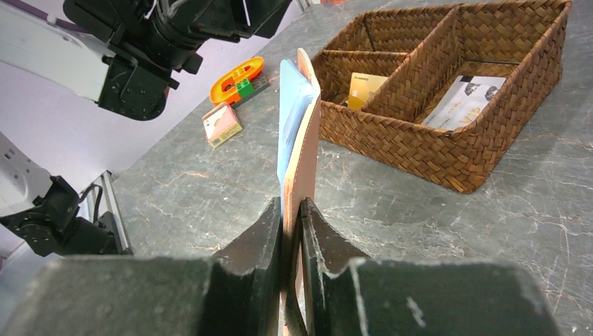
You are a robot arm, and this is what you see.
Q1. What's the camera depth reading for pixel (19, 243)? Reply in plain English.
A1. It's 69.1 centimetres away.

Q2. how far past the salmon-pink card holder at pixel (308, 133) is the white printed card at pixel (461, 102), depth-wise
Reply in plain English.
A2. Roughly 21.9 centimetres.

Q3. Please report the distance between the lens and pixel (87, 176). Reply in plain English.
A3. The camera is 73.9 centimetres from pixel (87, 176).

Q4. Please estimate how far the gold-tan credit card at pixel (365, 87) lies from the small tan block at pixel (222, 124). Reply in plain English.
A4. The distance is about 28.4 centimetres.

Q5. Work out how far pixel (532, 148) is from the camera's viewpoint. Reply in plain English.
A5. Looks like 27.9 centimetres.

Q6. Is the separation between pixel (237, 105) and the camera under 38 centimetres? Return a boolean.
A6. False

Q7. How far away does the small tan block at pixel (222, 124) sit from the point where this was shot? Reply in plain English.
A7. It's 56.9 centimetres away.

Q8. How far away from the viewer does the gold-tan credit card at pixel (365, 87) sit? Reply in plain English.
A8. About 40.6 centimetres from the camera.

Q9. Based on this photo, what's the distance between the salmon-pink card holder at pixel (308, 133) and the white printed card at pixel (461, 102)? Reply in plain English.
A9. My estimate is 29.4 centimetres.

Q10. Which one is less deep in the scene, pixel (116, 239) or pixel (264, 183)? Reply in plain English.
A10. Pixel (264, 183), I think.

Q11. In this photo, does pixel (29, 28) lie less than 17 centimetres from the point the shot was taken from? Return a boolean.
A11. False

